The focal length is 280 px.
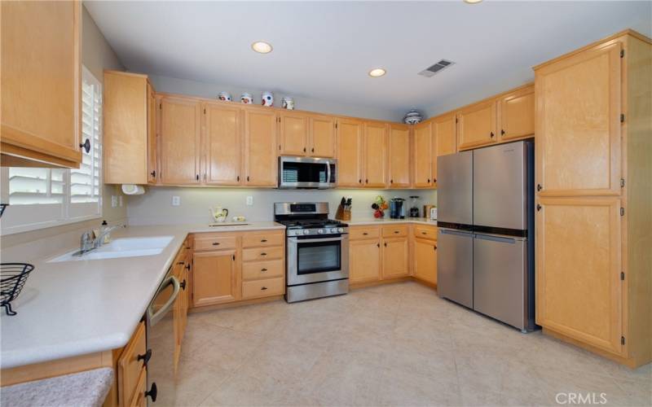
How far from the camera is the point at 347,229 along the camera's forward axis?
349 cm

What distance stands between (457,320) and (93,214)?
10.9 feet

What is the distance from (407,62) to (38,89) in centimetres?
289

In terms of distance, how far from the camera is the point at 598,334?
2.06 metres

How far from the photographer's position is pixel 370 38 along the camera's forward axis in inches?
96.3

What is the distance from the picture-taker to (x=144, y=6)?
2.03 meters

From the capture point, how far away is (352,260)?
11.7ft

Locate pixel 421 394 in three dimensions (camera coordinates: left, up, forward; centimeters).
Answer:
(-60, -119, 173)

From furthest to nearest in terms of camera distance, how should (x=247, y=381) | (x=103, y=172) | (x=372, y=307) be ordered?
1. (x=372, y=307)
2. (x=103, y=172)
3. (x=247, y=381)

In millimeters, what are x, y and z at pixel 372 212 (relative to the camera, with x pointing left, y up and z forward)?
(-730, -136, 4406)

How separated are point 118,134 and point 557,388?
12.5ft

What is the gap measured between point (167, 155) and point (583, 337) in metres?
4.07

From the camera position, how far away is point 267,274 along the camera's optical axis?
313cm

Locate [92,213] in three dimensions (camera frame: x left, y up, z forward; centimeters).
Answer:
(180, -8, 214)

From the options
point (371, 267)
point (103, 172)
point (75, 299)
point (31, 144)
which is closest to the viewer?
point (31, 144)

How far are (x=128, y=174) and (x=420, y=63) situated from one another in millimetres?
3025

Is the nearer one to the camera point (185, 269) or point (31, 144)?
point (31, 144)

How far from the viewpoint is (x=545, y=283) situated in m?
2.37

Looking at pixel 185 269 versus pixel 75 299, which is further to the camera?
pixel 185 269

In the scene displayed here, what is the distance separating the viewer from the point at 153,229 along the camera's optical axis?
275cm

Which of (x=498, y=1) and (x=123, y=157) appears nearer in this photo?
(x=498, y=1)

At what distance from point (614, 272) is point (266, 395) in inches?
99.6

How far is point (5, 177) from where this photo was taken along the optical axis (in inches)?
49.1
